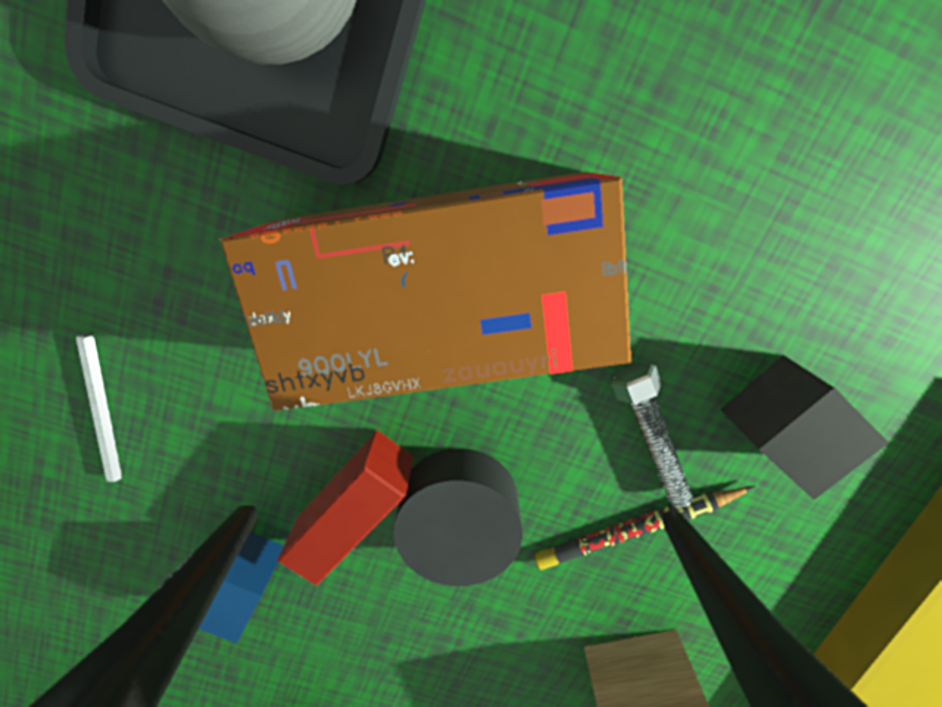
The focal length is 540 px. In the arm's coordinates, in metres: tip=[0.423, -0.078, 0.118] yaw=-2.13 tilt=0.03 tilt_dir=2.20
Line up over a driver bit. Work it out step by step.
Driver bit: at (99, 405)
Going straight down, the gripper lands at: (465, 372)
Gap right in the image ≈ -0.148 m
Gap up in the image ≈ -0.016 m
Image right, in the arm's axes = (cos(yaw), sin(yaw)) = (cos(-2.13), sin(-2.13)) = (-0.531, -0.848)
Image up, in the arm's axes = (-sin(yaw), cos(yaw)) = (0.848, -0.531)
Move = gap right * image right + gap up * image up = -0.148 * (-0.531, -0.848) + (-0.016) * (0.848, -0.531) = (0.065, 0.134) m
New position = tip + move = (0.423, -0.078) + (0.065, 0.134) = (0.488, 0.056) m
Length of the move = sqrt(0.065^2 + 0.134^2) = 0.149 m
Lined up before the move (within 0.02 m)? 0.149 >= 0.02, so no
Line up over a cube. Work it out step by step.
Cube: at (804, 426)
Going straight down, the gripper lands at: (465, 372)
Gap right in the image ≈ 0.119 m
Gap up in the image ≈ -0.004 m
Image right, in the arm's axes = (cos(yaw), sin(yaw)) = (cos(-2.13), sin(-2.13)) = (-0.531, -0.848)
Image up, in the arm's axes = (-sin(yaw), cos(yaw)) = (0.848, -0.531)
Move = gap right * image right + gap up * image up = 0.119 * (-0.531, -0.848) + (-0.004) * (0.848, -0.531) = (-0.067, -0.099) m
New position = tip + move = (0.423, -0.078) + (-0.067, -0.099) = (0.356, -0.177) m
Length of the move = sqrt((-0.067)^2 + (-0.099)^2) = 0.120 m
Lined up before the move (within 0.02 m)? 0.120 >= 0.02, so no
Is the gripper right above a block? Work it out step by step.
Block: at (348, 508)
Going straight down, the gripper lands at: (465, 372)
Gap right in the image ≈ -0.044 m
Gap up in the image ≈ -0.045 m
Image right, in the arm's axes = (cos(yaw), sin(yaw)) = (cos(-2.13), sin(-2.13)) = (-0.531, -0.848)
Image up, in the arm's axes = (-sin(yaw), cos(yaw)) = (0.848, -0.531)
Move = gap right * image right + gap up * image up = -0.044 * (-0.531, -0.848) + (-0.045) * (0.848, -0.531) = (-0.015, 0.061) m
New position = tip + move = (0.423, -0.078) + (-0.015, 0.061) = (0.408, -0.017) m
Length of the move = sqrt((-0.015)^2 + 0.061^2) = 0.063 m
Lined up (within 0.02 m)? 0.063 >= 0.02, so no
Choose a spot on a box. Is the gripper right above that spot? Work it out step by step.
Box: at (436, 290)
Going straight down, the gripper lands at: (465, 372)
Gap right in the image ≈ -0.009 m
Gap up in the image ≈ 0.046 m
Image right, in the arm's axes = (cos(yaw), sin(yaw)) = (cos(-2.13), sin(-2.13)) = (-0.531, -0.848)
Image up, in the arm's axes = (-sin(yaw), cos(yaw)) = (0.848, -0.531)
Move = gap right * image right + gap up * image up = -0.009 * (-0.531, -0.848) + 0.046 * (0.848, -0.531) = (0.044, -0.017) m
New position = tip + move = (0.423, -0.078) + (0.044, -0.017) = (0.467, -0.095) m
Length of the move = sqrt(0.044^2 + (-0.017)^2) = 0.047 m
Lined up (within 0.02 m)? 0.047 >= 0.02, so no
